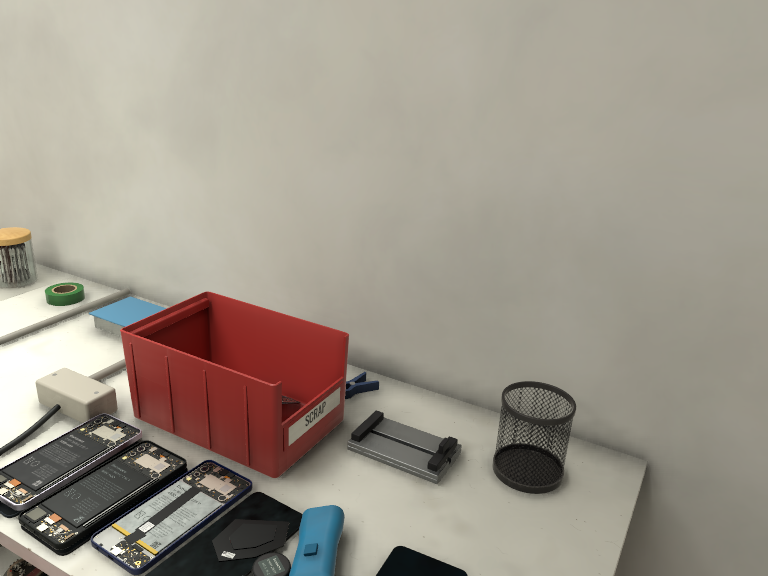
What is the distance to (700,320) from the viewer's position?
71.5cm

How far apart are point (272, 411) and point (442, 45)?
45.9cm

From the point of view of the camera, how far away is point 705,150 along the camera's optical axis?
66.1 centimetres

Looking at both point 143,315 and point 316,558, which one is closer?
point 316,558

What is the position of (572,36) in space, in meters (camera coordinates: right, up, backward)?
(0.199, 0.266, -0.689)

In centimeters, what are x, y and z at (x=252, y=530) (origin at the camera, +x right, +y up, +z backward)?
(-13.1, -24.1, -64.9)

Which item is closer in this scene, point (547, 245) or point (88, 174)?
point (547, 245)

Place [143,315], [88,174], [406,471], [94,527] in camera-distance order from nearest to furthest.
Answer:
1. [94,527]
2. [406,471]
3. [143,315]
4. [88,174]

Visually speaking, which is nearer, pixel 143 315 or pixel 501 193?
pixel 501 193

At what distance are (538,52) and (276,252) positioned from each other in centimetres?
47.5

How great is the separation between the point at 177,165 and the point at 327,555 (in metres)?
0.676

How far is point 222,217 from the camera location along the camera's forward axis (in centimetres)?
101.8

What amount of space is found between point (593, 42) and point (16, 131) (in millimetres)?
1039

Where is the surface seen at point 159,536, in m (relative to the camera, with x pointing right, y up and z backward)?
(-0.219, -0.242, -0.636)

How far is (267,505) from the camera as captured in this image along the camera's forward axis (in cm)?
68.7

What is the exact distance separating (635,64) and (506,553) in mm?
511

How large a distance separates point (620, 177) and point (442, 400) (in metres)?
0.380

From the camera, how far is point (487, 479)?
75.0 cm

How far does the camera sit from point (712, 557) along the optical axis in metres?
0.795

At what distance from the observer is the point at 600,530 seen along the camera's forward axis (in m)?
0.682

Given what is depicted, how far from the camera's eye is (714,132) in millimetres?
652

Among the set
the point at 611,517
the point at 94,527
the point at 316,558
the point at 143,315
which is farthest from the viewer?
the point at 143,315

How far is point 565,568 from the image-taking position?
632mm
